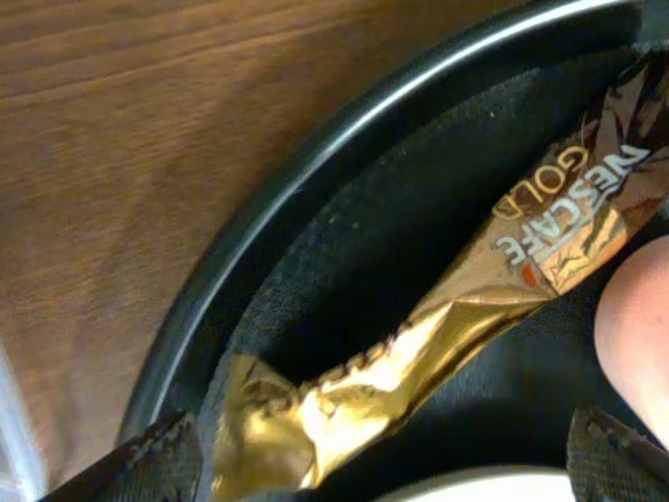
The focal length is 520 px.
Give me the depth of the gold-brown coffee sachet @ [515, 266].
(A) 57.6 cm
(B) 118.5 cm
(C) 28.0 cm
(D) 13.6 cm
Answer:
(D) 13.6 cm
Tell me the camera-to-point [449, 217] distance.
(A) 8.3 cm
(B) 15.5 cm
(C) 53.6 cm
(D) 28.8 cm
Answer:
(B) 15.5 cm
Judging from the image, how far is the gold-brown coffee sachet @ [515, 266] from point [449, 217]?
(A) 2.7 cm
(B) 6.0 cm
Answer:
(A) 2.7 cm
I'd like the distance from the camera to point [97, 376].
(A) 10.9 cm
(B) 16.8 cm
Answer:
(B) 16.8 cm
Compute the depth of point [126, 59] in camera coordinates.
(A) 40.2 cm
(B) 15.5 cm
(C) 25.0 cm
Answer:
(B) 15.5 cm
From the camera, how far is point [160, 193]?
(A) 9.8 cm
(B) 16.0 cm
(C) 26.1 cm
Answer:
(B) 16.0 cm
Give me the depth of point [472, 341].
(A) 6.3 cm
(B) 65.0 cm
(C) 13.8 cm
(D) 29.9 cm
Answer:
(C) 13.8 cm
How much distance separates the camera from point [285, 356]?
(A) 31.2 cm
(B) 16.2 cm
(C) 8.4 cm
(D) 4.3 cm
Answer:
(B) 16.2 cm
